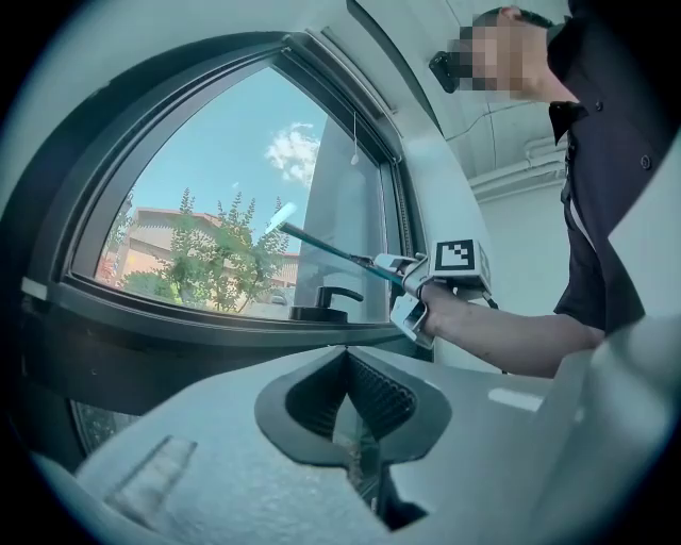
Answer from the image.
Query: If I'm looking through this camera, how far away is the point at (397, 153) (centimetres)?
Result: 66.1 centimetres
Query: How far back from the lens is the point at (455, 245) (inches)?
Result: 7.7 inches
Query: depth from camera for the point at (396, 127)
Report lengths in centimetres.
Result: 69.7 centimetres
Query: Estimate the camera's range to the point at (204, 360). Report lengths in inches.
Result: 4.0 inches
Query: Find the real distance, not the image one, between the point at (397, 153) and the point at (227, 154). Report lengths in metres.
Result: 0.718 metres
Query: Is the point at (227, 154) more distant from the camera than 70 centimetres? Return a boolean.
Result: False
